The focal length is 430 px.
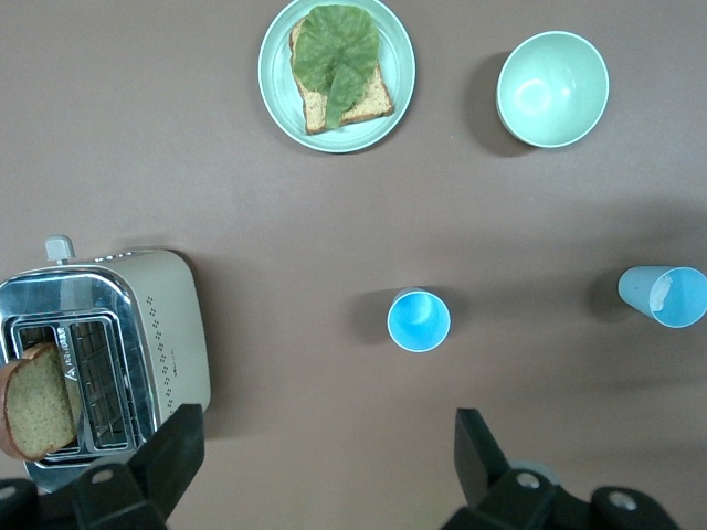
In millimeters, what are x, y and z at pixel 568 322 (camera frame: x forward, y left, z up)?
(613, -304, -77)

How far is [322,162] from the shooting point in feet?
1.901

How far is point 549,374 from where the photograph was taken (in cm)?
62.5

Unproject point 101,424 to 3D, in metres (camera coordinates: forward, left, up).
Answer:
(0.466, 0.281, -0.170)

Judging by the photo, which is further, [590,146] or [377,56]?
[590,146]

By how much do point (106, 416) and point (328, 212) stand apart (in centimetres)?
35.9

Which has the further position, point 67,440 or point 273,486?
point 273,486

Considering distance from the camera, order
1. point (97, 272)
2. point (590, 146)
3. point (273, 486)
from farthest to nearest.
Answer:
point (273, 486) → point (590, 146) → point (97, 272)

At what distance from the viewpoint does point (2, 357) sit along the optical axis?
44.0cm

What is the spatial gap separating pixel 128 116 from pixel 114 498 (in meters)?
0.596

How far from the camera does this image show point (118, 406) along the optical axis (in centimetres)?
46.6

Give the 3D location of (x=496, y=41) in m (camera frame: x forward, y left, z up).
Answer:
(0.556, -0.183, 0.299)

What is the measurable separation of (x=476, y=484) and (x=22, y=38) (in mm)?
735

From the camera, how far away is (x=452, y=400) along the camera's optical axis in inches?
24.82

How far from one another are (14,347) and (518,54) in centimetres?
65.9

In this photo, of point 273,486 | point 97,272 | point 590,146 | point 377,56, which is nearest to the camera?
point 97,272

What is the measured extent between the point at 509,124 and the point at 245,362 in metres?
0.485

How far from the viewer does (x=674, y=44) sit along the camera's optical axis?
556mm

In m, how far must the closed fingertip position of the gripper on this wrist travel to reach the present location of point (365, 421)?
0.499

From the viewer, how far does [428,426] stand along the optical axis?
63.7cm

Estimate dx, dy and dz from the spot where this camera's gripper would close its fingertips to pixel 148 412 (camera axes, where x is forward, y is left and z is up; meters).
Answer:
(0.287, 0.211, -0.089)

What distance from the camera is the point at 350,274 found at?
1.977ft

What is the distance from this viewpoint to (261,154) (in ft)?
1.895

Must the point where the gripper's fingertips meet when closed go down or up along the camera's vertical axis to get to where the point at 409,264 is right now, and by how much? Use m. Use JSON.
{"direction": "up", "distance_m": 0.070}

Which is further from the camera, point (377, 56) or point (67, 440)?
point (377, 56)

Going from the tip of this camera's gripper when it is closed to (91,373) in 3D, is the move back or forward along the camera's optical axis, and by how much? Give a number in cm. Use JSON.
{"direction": "forward", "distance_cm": 28.8}

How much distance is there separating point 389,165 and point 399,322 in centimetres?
21.6
